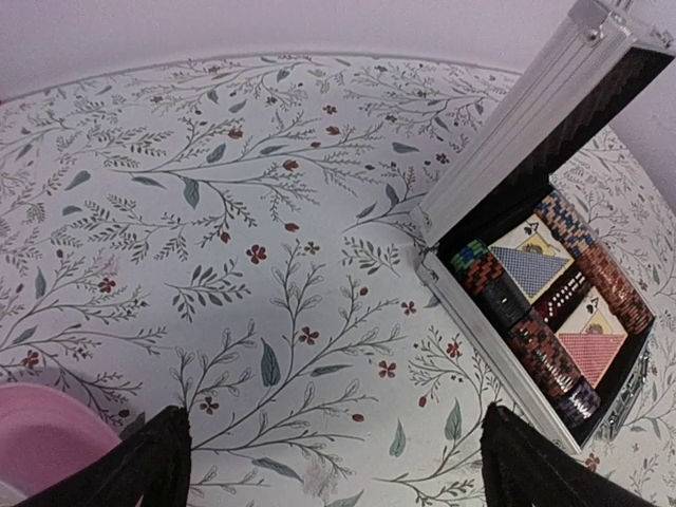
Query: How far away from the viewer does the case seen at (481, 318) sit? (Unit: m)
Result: 0.249 m.
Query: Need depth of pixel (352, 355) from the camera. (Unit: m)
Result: 0.254 m.
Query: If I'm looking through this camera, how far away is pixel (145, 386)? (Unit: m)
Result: 0.215 m.
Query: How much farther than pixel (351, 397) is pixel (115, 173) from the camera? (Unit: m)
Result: 0.071 m.
